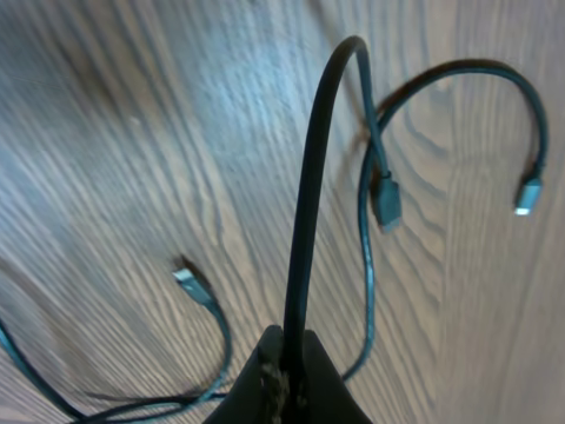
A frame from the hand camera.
What's the minimum gripper opening that fits around the small plug at pixel (385, 190) (cm)? 1.6
